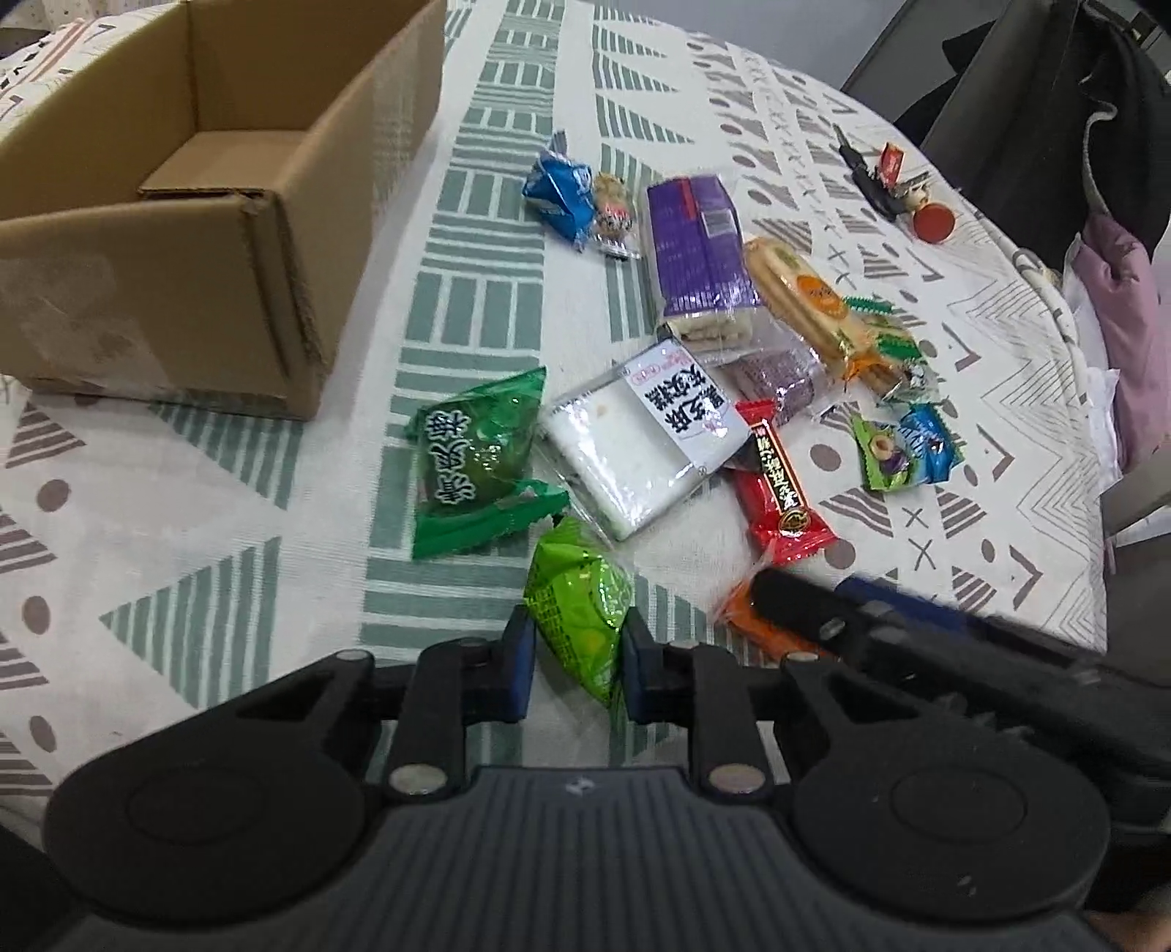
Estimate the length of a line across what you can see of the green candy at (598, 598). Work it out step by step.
Physical size ≈ 2.8 cm
Opposite edges: (548, 644), (627, 573)
Size in pixels = √((627 - 548)² + (644 - 573)²) = 106 px
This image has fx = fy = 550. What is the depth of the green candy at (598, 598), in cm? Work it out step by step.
Distance = focal length · physical size / size in pixels = 550 · 2.8 / 106 = 14.5 cm
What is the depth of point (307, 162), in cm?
10.2
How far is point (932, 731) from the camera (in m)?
0.060
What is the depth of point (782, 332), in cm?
23.6
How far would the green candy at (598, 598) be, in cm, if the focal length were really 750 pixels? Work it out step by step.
Distance = focal length · physical size / size in pixels = 750 · 2.8 / 106 = 19.8 cm
